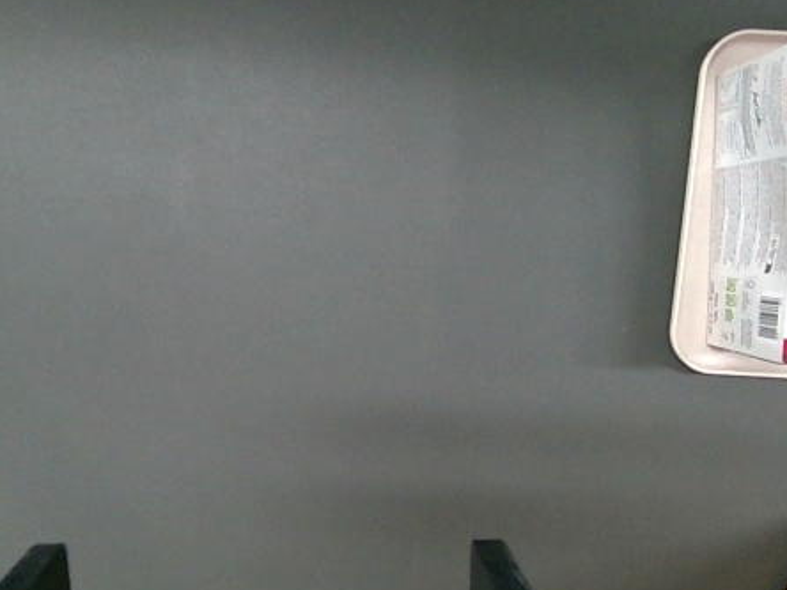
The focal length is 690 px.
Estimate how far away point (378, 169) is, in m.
0.545
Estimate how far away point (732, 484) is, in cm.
56.8
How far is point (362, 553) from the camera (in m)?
0.582
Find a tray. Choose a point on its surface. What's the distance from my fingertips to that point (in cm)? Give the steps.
Where the fingertips would meet: at (264, 548), depth ≈ 16.3 cm
Tray: at (695, 248), depth ≈ 54.6 cm
Ahead = object depth - fingertip depth = 54.6 - 16.3 = 38.3 cm
Right of the fingertips ≈ 31.6 cm
Down from the fingertips ≈ -11.6 cm
Straight-line distance = √(ahead² + right² + down²) = √(38.3² + 31.6² + (-11.6)²) = 51.0 cm
